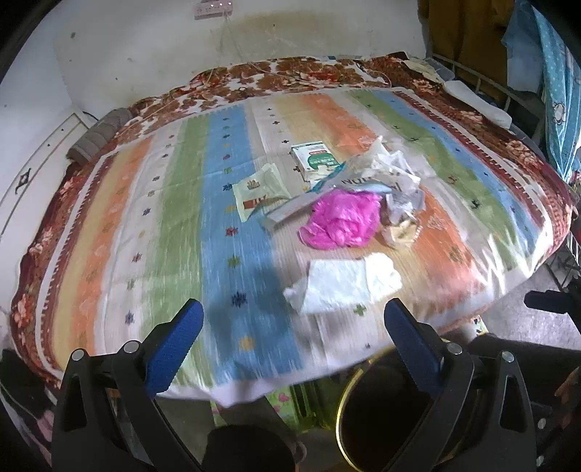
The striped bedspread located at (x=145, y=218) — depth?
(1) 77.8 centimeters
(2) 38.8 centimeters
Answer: 2
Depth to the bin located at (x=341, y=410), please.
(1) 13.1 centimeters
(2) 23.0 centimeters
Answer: 2
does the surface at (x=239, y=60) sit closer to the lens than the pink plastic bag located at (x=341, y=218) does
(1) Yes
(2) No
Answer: 2
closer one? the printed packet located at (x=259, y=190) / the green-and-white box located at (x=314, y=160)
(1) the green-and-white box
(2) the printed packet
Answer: 2
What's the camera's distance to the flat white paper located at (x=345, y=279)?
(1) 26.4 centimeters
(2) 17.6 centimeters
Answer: 1
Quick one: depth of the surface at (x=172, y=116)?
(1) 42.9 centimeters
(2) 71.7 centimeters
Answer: 2
